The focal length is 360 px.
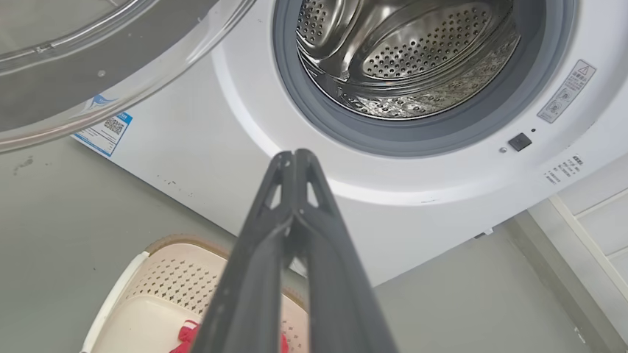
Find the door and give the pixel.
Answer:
(17, 90)

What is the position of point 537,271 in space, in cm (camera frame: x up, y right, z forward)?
(-40.7, 96.3, 162.8)

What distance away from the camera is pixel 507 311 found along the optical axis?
125.4cm

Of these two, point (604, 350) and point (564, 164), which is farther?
point (604, 350)

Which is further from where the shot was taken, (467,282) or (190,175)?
(467,282)

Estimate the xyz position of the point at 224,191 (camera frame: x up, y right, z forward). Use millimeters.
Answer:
(-24, -150, 607)

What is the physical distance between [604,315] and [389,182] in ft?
5.46

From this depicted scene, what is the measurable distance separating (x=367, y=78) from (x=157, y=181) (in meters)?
0.52

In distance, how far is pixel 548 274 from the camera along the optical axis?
1665 mm

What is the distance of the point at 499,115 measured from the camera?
0.48 m

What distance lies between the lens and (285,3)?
41.2 centimetres

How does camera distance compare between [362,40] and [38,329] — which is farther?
[362,40]

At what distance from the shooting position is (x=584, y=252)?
1.73 metres

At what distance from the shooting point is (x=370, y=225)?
2.005 ft

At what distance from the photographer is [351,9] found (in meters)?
0.76

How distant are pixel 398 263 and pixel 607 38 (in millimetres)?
449

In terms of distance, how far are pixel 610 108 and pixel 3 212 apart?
799 mm

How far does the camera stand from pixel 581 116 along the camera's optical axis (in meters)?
0.46
